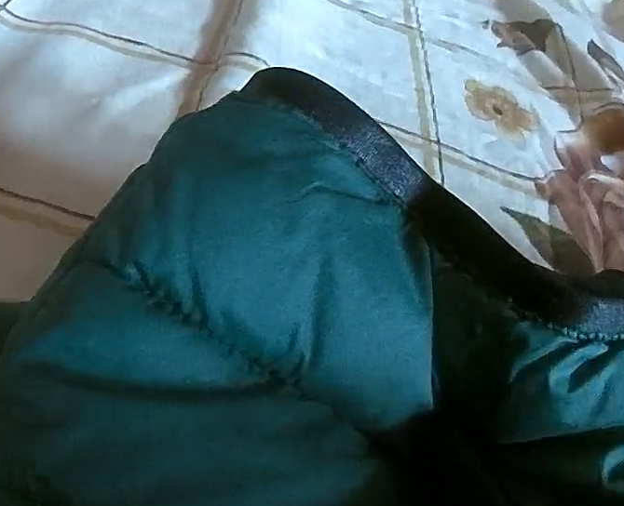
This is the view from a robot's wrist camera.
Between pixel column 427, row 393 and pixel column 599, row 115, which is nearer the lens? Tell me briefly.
Pixel column 427, row 393, I think.
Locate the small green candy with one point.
No small green candy in view, so I can't say.
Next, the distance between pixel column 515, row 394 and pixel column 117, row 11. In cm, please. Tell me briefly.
23.1 centimetres
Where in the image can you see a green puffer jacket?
column 247, row 493
